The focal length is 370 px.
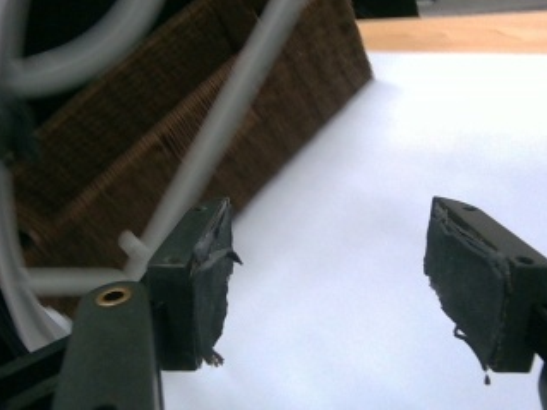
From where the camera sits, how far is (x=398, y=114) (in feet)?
1.151

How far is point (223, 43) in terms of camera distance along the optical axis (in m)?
0.567

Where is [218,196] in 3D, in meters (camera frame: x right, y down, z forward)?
(-0.050, -0.008, 0.347)

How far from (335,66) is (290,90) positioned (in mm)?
59

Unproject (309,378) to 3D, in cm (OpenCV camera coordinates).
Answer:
(2.4, 11.2, 23.9)

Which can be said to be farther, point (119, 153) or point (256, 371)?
point (119, 153)

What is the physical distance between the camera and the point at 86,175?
51.1 centimetres

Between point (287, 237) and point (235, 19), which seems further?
point (235, 19)

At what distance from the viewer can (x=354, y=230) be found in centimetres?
29.3

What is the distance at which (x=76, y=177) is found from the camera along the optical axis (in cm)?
50.4

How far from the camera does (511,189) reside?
0.816 ft

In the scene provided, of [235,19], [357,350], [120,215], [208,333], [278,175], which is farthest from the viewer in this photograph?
[235,19]

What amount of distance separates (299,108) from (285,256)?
14.8cm

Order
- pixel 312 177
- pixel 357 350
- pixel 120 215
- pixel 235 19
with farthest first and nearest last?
pixel 235 19
pixel 312 177
pixel 120 215
pixel 357 350

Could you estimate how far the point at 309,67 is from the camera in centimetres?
35.6

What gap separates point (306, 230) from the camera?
31.8 centimetres

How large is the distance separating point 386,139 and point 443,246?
25.9cm

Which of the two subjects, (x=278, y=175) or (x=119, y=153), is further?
(x=119, y=153)

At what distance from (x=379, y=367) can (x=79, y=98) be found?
467mm

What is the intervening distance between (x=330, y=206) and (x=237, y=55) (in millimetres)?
357

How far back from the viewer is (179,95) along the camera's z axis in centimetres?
55.2

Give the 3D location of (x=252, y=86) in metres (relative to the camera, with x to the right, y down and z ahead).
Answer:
(-0.017, -0.104, 0.328)

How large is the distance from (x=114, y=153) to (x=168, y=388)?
0.344 meters
